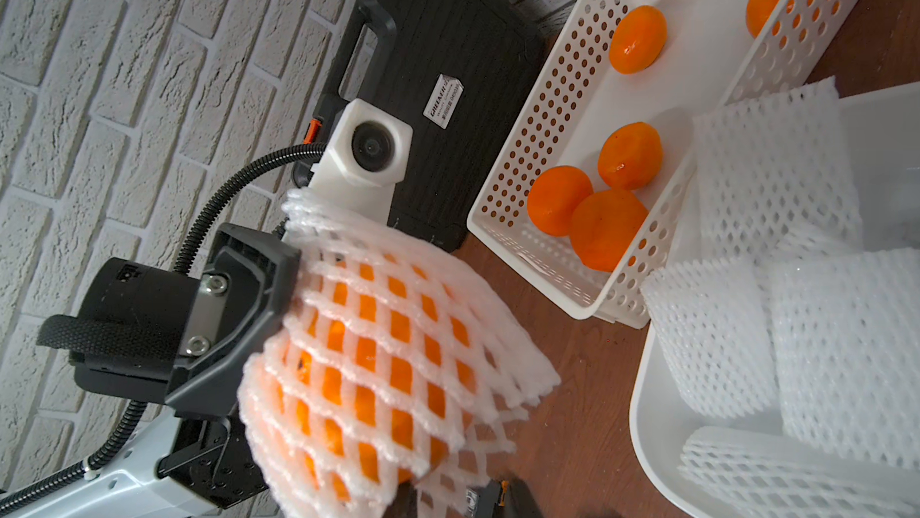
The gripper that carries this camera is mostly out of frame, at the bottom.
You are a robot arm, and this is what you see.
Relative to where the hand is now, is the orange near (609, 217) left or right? Right
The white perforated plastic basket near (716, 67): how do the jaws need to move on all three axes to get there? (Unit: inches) Right by 9.2 in, up by 3.8 in and forward by 13.5 in
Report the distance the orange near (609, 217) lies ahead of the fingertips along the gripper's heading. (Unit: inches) ~10.4 in
